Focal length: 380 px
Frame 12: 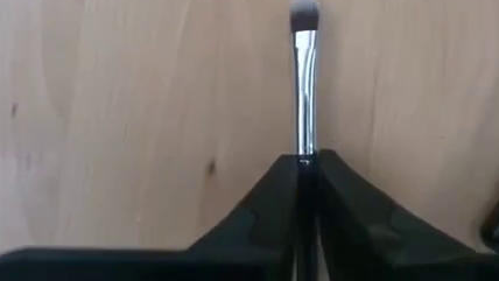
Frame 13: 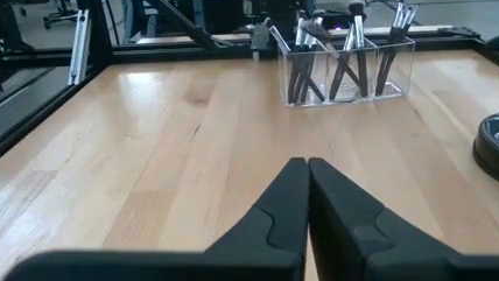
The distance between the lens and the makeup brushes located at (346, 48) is 21.1 inches.
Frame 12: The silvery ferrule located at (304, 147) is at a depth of 3.7 inches.
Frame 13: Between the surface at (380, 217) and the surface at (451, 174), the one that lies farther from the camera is the surface at (451, 174).
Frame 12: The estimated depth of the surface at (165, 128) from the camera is 4.0 inches.
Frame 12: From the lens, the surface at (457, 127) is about 3.5 inches away.
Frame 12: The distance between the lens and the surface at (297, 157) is 3.8 inches.
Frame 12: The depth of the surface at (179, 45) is 3.9 inches.
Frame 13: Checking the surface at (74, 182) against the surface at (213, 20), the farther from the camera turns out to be the surface at (213, 20).
